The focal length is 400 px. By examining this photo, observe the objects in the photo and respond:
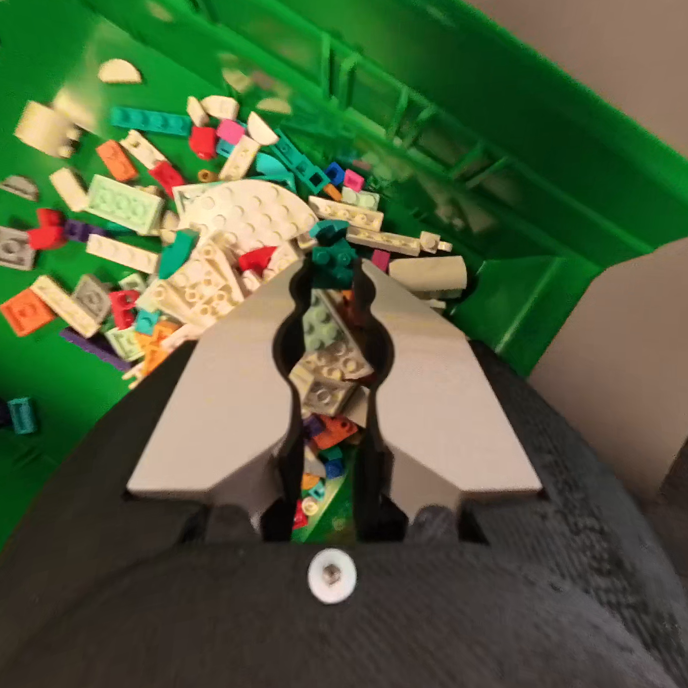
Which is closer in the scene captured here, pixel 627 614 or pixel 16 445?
pixel 627 614

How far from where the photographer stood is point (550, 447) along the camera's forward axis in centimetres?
7.4

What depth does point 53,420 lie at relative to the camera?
0.603 ft

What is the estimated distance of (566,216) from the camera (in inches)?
4.23

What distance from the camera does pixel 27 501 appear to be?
16.7cm

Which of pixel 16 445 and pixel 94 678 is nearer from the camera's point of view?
pixel 94 678

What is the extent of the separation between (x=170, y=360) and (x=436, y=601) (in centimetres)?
6.8

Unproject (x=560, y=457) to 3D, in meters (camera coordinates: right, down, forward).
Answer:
(0.037, 0.019, 0.073)

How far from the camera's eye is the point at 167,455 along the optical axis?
0.07 metres

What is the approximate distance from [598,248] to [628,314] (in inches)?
3.65

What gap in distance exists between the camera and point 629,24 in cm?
16.1

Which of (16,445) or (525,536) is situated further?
(16,445)

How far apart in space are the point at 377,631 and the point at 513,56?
0.307 ft

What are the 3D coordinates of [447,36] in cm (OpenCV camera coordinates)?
(2.0, -6.2, 7.3)

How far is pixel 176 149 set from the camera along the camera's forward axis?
0.16m

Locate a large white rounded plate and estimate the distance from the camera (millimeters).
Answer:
(252, 210), 155 millimeters

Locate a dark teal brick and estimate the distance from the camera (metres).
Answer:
(331, 253), 0.145 metres

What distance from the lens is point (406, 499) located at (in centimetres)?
7.5

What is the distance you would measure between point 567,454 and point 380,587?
41 mm
